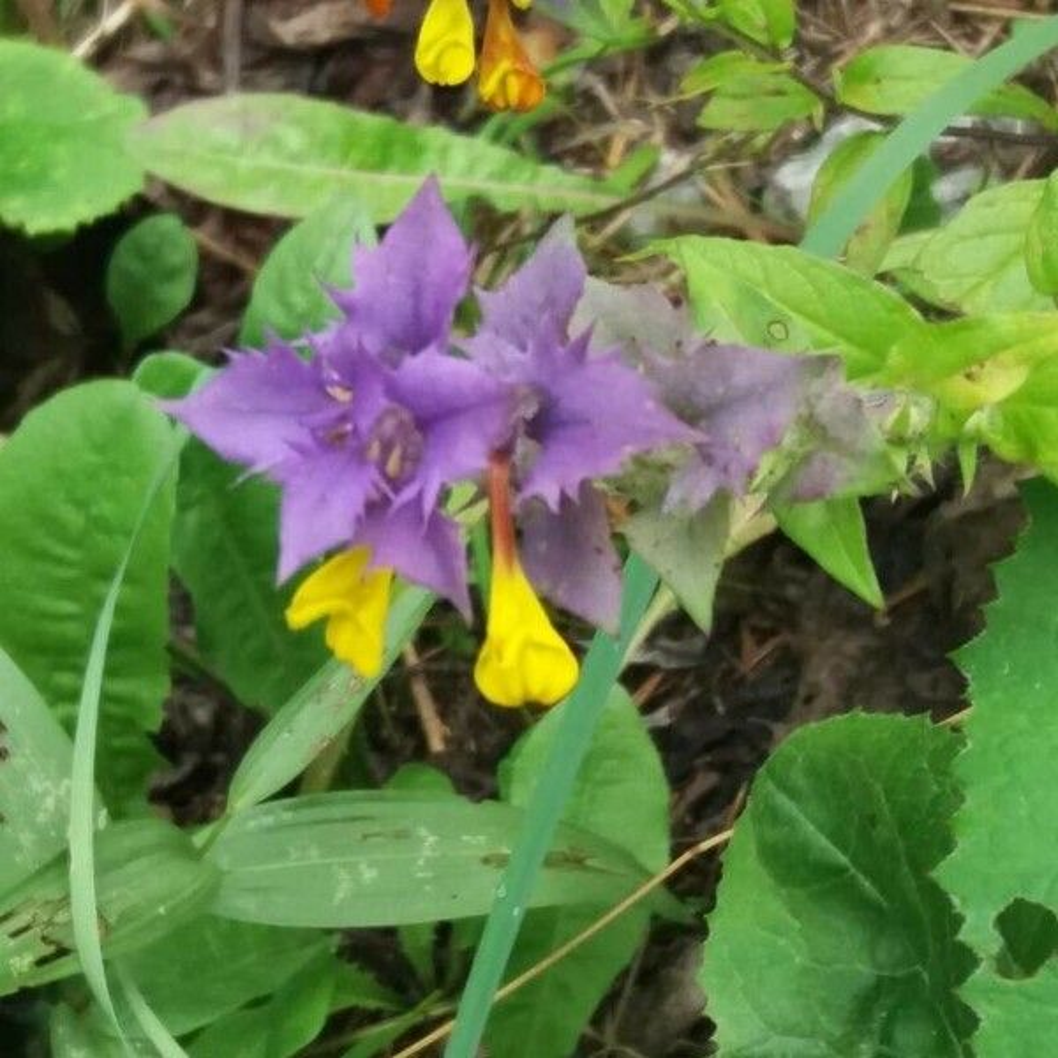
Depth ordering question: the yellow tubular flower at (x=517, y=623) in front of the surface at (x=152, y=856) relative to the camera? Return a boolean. True
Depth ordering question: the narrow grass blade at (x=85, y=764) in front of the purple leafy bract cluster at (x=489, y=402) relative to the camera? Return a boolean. False
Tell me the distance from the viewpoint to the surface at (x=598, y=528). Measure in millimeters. 189 mm.
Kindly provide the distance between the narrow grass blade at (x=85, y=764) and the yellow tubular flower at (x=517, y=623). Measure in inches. 2.1 in.
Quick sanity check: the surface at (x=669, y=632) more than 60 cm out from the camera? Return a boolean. False
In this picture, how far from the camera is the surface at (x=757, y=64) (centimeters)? 24.6 cm.
